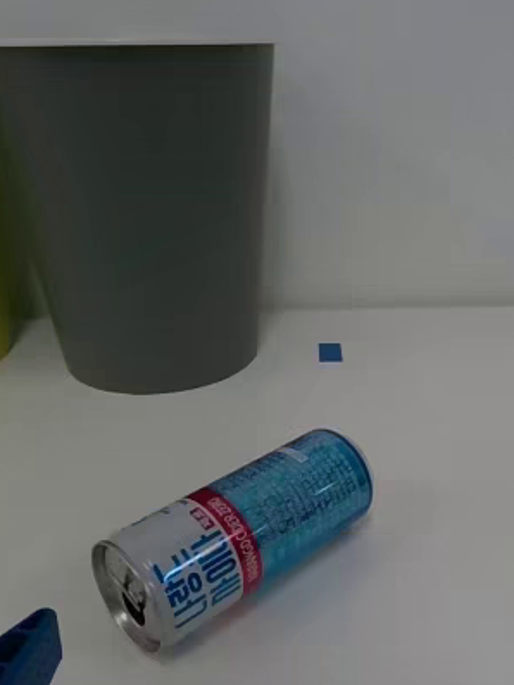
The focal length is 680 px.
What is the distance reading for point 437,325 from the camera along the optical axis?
2.030 feet

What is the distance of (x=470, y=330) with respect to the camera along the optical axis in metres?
0.607

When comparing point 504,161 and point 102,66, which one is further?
point 504,161

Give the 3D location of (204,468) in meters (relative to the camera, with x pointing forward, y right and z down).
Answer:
(0.414, -0.032, 0.078)

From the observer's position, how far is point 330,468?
323 millimetres

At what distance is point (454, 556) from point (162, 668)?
15.4 cm

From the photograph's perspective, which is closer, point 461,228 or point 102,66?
point 102,66

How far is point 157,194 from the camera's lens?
0.444m

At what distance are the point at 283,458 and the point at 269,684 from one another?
10.4 cm

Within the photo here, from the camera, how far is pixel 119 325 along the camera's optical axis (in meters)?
0.486

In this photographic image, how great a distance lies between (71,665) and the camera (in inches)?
10.90

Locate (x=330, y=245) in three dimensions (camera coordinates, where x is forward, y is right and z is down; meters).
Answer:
(0.648, 0.069, -0.089)

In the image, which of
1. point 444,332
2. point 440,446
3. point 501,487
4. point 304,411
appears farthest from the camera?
point 444,332

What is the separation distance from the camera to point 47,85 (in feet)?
1.358

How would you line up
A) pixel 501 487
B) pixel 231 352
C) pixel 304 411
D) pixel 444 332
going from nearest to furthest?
pixel 501 487
pixel 304 411
pixel 231 352
pixel 444 332

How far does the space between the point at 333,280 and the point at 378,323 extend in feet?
0.217

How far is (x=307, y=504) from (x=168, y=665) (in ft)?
0.304

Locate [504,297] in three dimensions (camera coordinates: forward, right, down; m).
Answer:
(0.665, 0.244, -0.044)

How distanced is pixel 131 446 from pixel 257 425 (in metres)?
0.085

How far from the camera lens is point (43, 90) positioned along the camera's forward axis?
41.6cm

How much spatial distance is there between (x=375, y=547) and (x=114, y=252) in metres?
0.254

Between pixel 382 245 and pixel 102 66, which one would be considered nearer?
pixel 102 66

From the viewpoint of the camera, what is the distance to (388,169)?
0.617m
